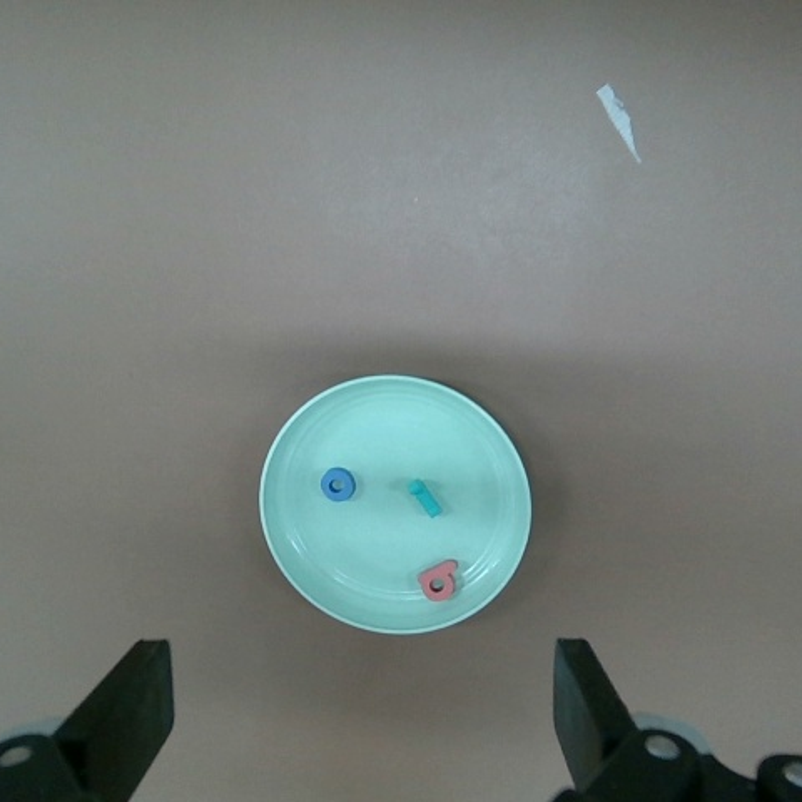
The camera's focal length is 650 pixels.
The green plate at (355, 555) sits 343 millimeters from the gripper's fingertips.
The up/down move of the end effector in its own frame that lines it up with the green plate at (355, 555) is 81 millimeters down.
